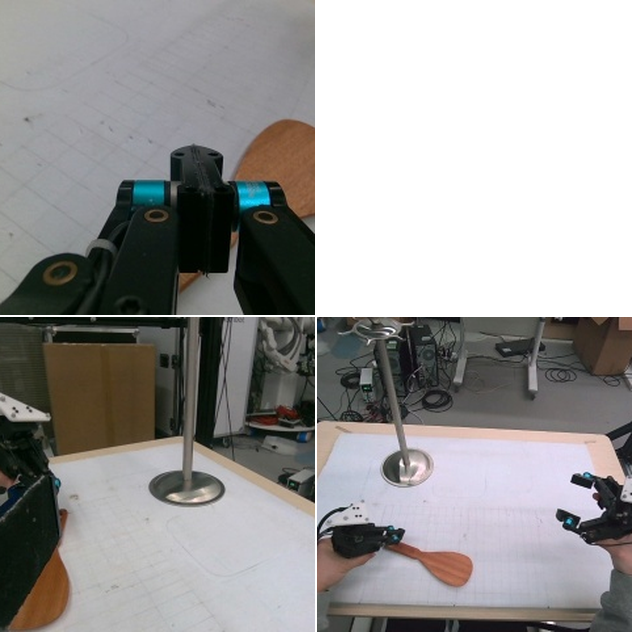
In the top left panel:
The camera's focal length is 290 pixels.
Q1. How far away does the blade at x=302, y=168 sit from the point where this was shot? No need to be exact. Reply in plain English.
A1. 8 in from the camera.

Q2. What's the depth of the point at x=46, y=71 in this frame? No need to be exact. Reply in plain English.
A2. Looks like 10 in.

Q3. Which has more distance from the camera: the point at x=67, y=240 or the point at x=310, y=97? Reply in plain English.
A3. The point at x=310, y=97.

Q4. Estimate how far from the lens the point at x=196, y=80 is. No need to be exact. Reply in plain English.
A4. Roughly 10 in.

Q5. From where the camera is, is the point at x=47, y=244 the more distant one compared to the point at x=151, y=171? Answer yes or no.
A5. No

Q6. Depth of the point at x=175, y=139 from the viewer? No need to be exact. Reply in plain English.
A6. 8 in.

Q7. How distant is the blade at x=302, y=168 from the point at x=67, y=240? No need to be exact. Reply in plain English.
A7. Straight line: 6 in.

